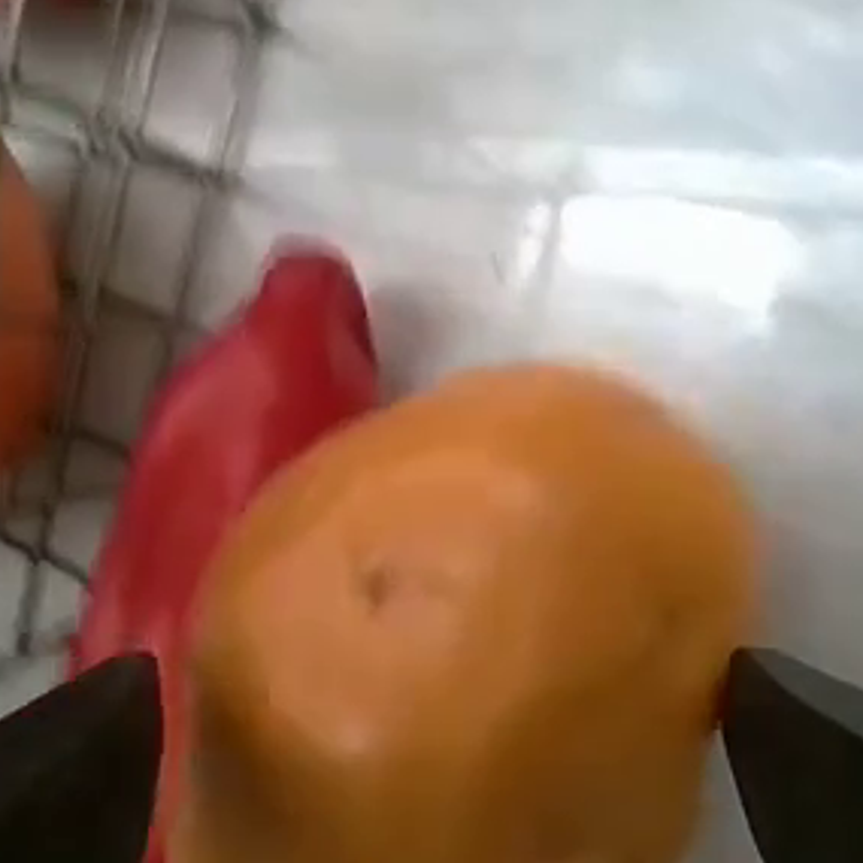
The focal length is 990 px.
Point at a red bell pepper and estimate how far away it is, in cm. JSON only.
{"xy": [277, 383], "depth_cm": 14.3}
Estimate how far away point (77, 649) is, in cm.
16.1
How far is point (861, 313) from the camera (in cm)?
13.4
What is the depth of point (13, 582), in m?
0.201
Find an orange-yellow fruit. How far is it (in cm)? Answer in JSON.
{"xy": [479, 595], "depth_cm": 9.6}
